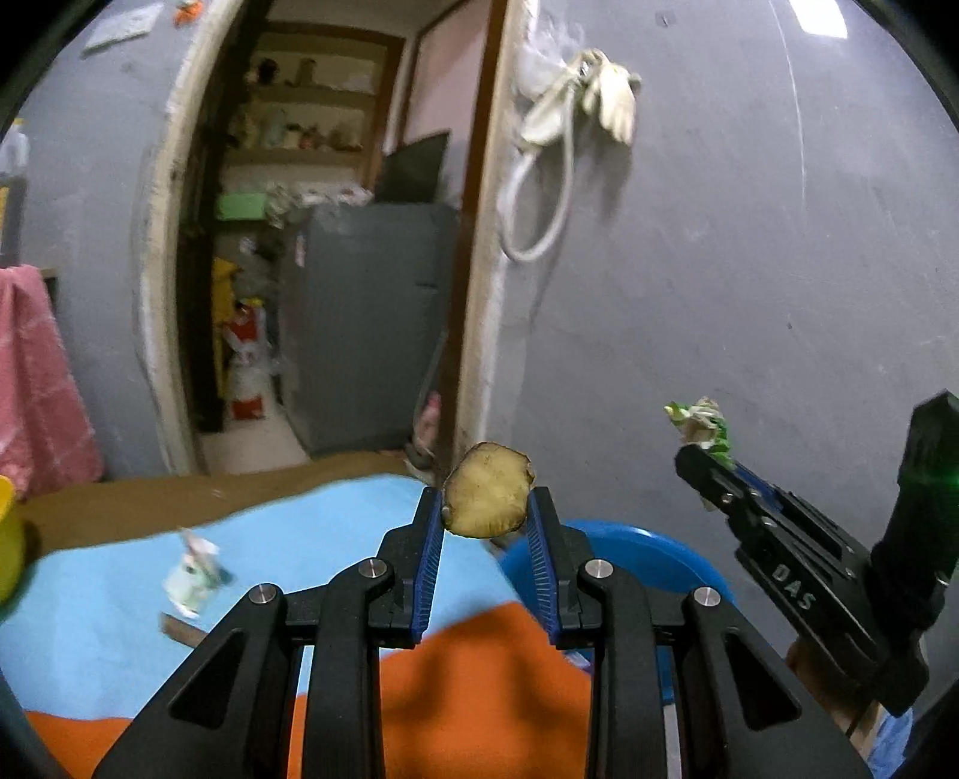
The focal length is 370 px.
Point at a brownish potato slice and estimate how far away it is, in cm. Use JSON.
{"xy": [487, 491], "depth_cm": 11.5}
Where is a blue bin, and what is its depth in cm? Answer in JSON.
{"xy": [664, 564], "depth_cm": 39.5}
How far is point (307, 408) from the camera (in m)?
1.068
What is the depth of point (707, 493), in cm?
13.8
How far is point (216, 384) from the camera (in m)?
1.210
